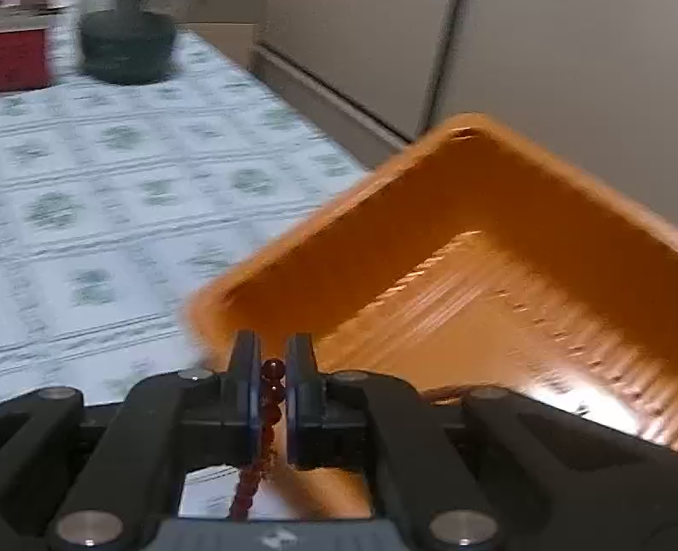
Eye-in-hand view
pixel (400, 2) or pixel (614, 344) in front: Pixel (614, 344)
depth to pixel (433, 24): 144.7 cm
pixel (15, 51) depth: 56.0 cm
camera distance difference pixel (385, 130) vs pixel (168, 285): 126.1 cm
